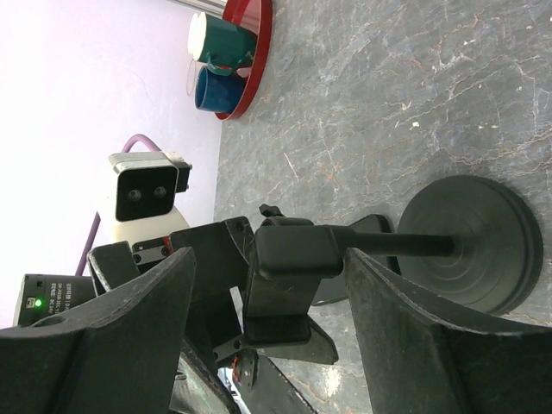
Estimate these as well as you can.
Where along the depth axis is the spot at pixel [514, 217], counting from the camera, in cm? 22 centimetres.
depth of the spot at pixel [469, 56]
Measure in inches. 11 inches.
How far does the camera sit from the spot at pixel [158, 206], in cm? 24 centimetres.
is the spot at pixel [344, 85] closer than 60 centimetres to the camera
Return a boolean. True
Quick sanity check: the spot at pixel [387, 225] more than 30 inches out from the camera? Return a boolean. False
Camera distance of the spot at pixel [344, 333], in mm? 387 millimetres.
